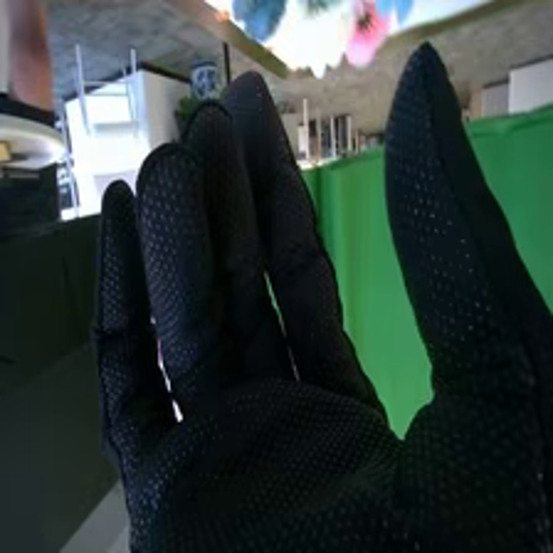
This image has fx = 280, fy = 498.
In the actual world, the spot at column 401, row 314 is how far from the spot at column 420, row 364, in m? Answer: 0.122 meters
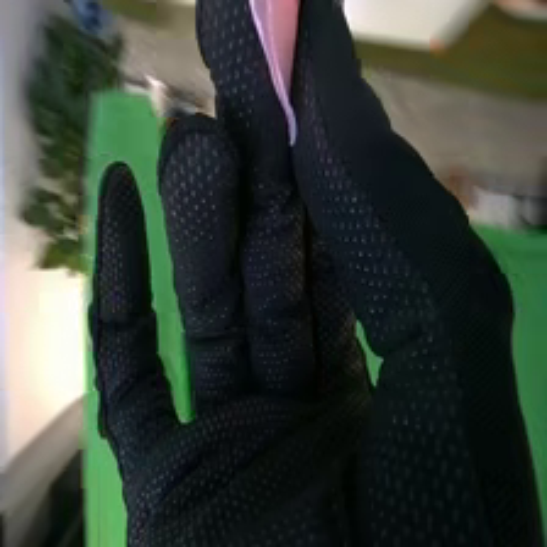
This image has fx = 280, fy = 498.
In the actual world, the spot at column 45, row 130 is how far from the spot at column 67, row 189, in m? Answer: 0.317 meters
